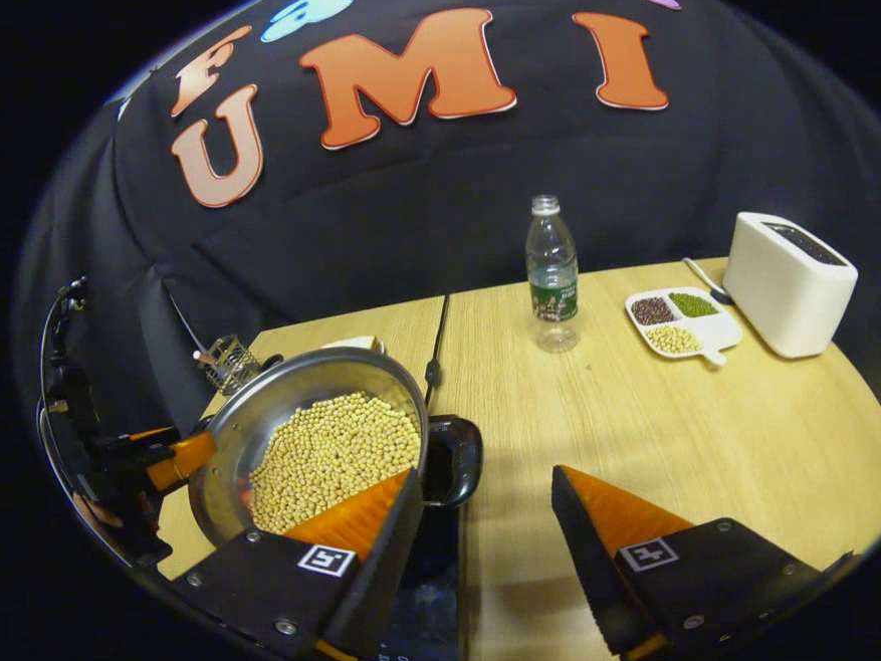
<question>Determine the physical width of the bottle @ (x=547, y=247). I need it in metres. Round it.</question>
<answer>Approx. 0.06 metres.</answer>
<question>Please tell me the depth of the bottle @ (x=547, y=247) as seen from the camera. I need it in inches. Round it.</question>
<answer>Approx. 13 inches.</answer>
